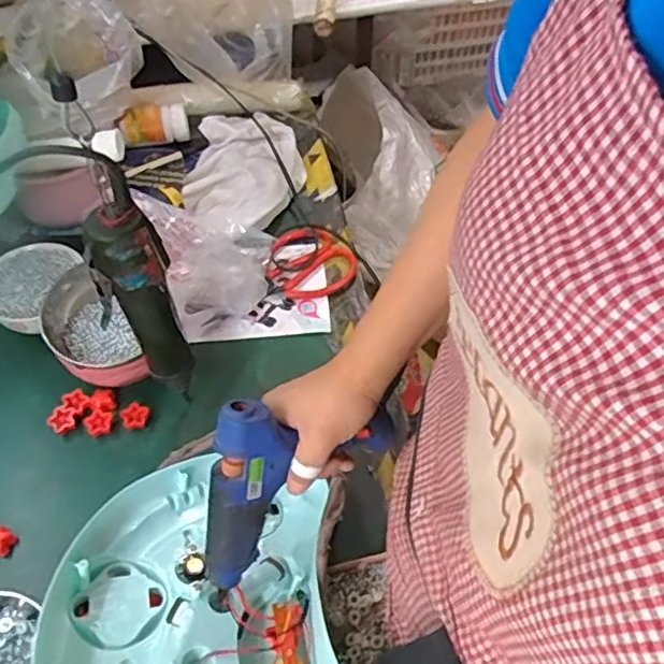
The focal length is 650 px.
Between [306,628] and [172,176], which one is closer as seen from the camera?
[306,628]

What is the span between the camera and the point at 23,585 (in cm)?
54.5

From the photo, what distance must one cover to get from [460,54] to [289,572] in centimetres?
136.3

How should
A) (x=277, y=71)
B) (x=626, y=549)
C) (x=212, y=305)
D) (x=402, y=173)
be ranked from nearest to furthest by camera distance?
1. (x=626, y=549)
2. (x=212, y=305)
3. (x=277, y=71)
4. (x=402, y=173)

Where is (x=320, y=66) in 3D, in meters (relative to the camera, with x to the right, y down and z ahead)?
(-0.022, -0.517, 1.261)

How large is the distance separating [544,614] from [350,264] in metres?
0.589

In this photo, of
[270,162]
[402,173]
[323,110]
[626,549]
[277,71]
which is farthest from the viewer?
[323,110]

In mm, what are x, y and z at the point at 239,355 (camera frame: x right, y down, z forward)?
(-98, 24, 685)

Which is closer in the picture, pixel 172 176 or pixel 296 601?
pixel 296 601

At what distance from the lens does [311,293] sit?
2.412ft

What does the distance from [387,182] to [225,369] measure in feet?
1.604

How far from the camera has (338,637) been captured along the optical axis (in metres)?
0.517

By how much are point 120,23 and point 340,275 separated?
0.376 metres

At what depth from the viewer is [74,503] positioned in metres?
0.601

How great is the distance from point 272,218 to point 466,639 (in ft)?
1.961

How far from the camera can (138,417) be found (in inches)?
24.70

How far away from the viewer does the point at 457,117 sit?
137.2 centimetres

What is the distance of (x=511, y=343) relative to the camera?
0.677 ft

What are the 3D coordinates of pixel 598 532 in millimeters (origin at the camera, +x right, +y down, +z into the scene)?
(70, 52, 170)

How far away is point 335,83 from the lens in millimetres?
1225

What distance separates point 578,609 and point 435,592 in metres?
0.137

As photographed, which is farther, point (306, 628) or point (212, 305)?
point (212, 305)

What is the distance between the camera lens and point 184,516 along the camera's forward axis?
551 millimetres
